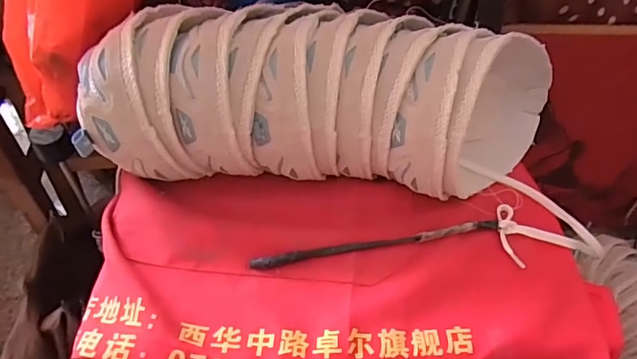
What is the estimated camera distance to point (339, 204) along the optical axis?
1.538 feet

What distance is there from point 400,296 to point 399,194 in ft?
0.39

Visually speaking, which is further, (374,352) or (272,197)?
(272,197)

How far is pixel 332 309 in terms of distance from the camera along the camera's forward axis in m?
0.38

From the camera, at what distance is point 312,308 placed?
38.2cm

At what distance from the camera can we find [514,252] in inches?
16.57

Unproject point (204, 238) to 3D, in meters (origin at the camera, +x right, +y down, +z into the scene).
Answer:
(-0.103, 0.054, 0.433)

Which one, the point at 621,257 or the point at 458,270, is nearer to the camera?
the point at 458,270

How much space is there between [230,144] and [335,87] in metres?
0.10

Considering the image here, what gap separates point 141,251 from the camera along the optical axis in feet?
1.36

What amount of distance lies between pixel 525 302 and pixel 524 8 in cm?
38.5

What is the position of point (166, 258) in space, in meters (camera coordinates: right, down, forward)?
(-0.132, 0.069, 0.413)

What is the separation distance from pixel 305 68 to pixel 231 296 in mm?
200

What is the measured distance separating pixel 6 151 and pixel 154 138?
45.4cm

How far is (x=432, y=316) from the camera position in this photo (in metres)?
0.38

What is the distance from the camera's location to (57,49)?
0.43m

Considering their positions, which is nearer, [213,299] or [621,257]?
[213,299]

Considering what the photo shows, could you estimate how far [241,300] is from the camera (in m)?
0.39

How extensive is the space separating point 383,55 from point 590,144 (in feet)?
1.86

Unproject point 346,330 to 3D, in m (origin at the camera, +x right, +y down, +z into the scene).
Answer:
(0.022, 0.118, 0.364)

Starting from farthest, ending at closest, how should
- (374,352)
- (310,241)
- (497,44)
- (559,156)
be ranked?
(559,156)
(310,241)
(497,44)
(374,352)

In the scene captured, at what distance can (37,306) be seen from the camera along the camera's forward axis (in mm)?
683

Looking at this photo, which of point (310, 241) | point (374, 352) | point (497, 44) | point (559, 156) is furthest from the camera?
point (559, 156)
